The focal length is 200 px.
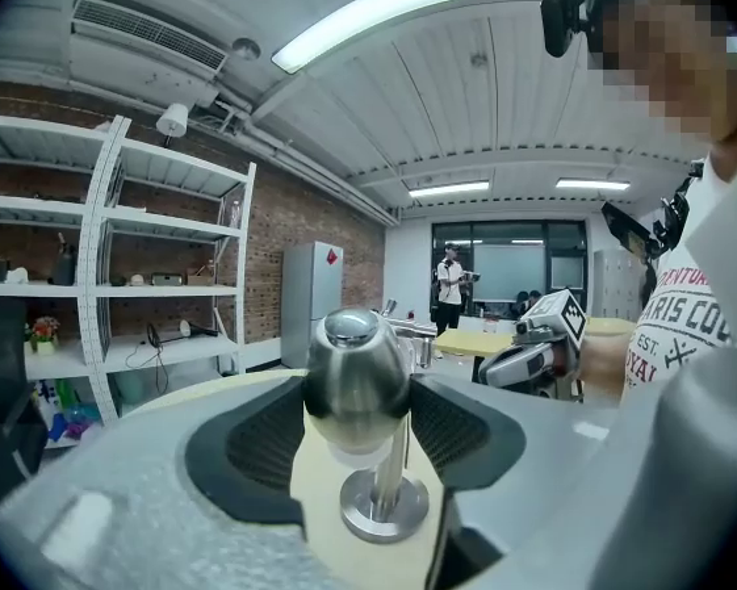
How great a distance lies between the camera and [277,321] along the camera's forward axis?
2.265 metres

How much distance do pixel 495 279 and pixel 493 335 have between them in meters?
3.150

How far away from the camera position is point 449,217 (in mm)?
4108

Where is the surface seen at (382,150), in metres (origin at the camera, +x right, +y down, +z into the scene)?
(0.216, -1.891, 2.223)

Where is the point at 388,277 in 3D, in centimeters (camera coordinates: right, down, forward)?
(48.8, -41.9, 484.8)

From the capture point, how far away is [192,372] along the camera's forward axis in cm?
134.3

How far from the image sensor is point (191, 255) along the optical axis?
131.9 cm

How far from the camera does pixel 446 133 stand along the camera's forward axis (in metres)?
1.777

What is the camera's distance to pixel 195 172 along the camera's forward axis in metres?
0.927

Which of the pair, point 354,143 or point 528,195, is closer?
point 354,143

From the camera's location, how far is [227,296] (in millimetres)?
1691

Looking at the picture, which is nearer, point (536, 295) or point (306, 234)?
point (306, 234)

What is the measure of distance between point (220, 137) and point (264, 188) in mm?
739

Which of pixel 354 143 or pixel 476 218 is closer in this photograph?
pixel 354 143

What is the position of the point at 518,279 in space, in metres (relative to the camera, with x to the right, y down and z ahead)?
(3.230, -0.299, 3.745)

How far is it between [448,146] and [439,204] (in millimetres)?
2076

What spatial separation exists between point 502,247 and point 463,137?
284.3 centimetres

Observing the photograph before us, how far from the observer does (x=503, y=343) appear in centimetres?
121.1

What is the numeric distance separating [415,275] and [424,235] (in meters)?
0.947

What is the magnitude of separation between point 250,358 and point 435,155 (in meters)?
3.407

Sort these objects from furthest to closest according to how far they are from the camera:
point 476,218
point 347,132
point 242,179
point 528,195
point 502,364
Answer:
point 476,218 > point 528,195 > point 347,132 > point 242,179 > point 502,364

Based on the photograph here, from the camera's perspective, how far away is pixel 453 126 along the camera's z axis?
1.648 metres

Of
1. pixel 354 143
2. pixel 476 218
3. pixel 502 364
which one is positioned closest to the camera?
pixel 502 364
